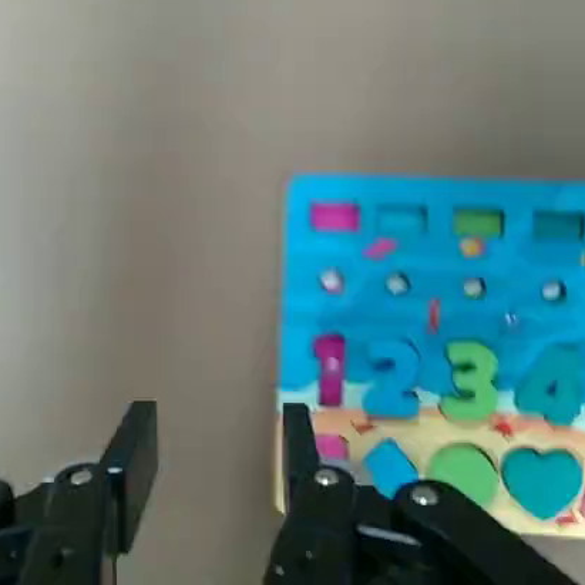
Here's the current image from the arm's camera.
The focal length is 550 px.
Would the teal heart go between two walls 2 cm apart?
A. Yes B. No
B
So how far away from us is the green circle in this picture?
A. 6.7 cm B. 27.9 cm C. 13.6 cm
B
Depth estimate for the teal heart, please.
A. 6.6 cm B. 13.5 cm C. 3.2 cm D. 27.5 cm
D
